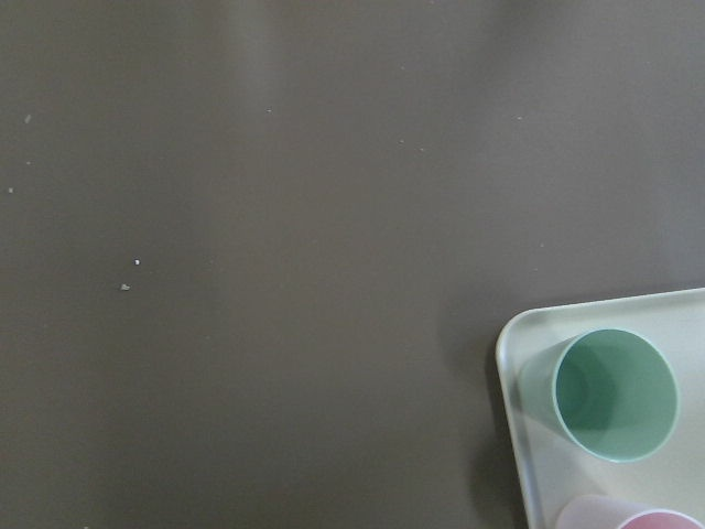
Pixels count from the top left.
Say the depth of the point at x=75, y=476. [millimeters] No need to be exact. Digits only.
356
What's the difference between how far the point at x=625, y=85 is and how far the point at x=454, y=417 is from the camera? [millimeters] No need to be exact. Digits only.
58
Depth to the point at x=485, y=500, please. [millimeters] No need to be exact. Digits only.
364
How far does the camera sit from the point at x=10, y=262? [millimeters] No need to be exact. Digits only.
383
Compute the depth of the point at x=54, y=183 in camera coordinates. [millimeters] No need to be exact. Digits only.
396
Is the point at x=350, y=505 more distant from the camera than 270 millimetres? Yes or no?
Yes
